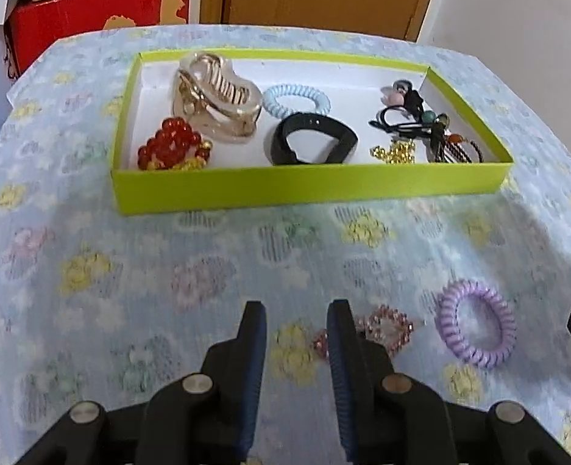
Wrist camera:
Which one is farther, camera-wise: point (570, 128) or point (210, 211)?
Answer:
Point (570, 128).
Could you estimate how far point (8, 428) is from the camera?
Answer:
0.117 m.
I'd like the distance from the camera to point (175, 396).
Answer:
0.074 m.
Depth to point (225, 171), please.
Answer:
0.193 m.
